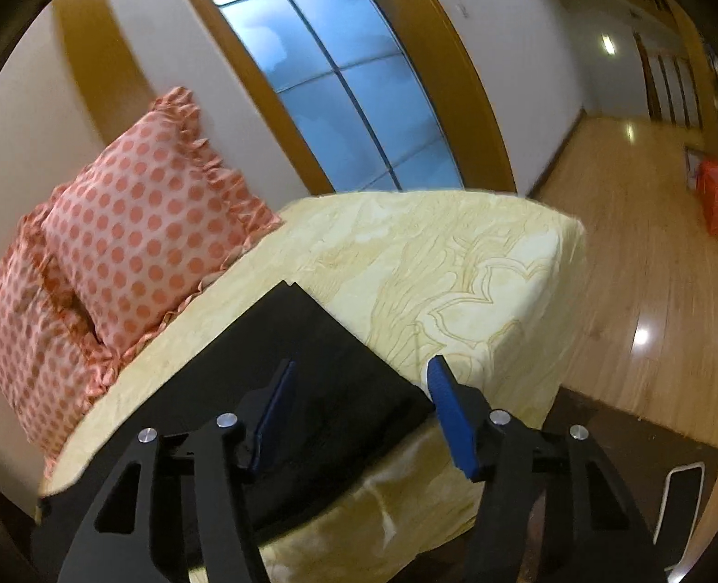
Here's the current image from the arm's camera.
(1) Is a yellow bedspread visible?
Solution: yes
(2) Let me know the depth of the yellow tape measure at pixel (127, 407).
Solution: not in this picture
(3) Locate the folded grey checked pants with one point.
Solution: not visible
(4) Is the surface at (374, 180) or is the surface at (343, 124) the farther one from the camera?
Solution: the surface at (374, 180)
